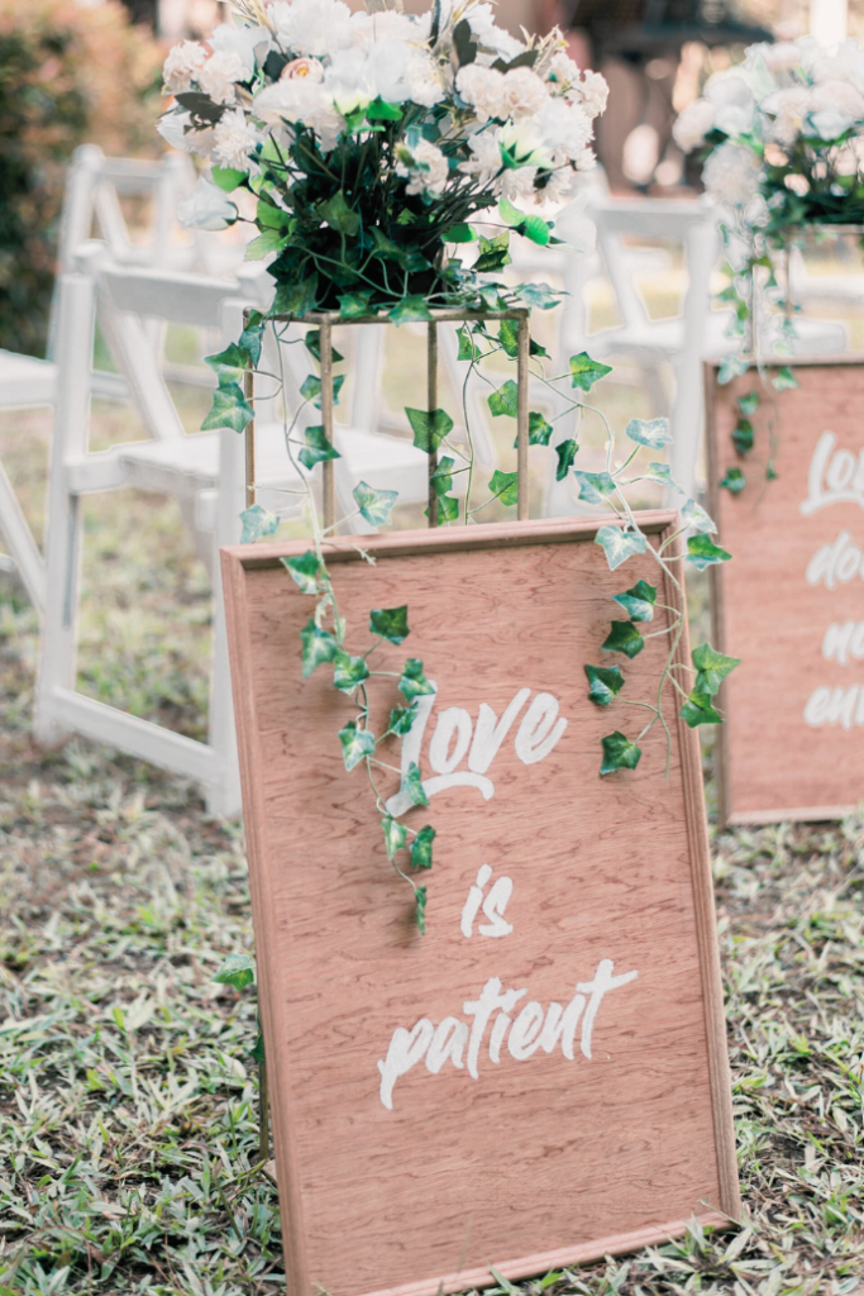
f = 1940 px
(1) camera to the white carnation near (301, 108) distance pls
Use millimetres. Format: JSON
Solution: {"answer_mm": 1910}
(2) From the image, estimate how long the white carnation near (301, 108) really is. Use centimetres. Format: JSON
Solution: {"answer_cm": 9.0}
